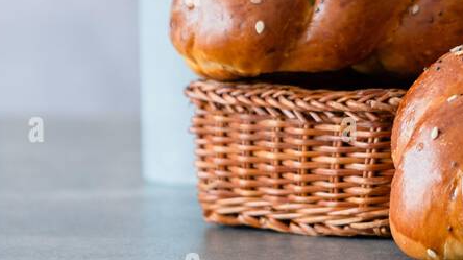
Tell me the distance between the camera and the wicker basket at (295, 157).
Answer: about 99.0 cm
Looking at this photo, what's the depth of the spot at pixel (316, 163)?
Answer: about 98.7 cm
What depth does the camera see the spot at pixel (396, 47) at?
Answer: about 98.6 cm
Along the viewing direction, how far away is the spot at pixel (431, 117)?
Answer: about 91.0 cm
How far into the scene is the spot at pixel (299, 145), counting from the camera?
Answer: about 98.6 cm
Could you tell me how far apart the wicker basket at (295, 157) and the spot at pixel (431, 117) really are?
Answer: about 10.2 cm
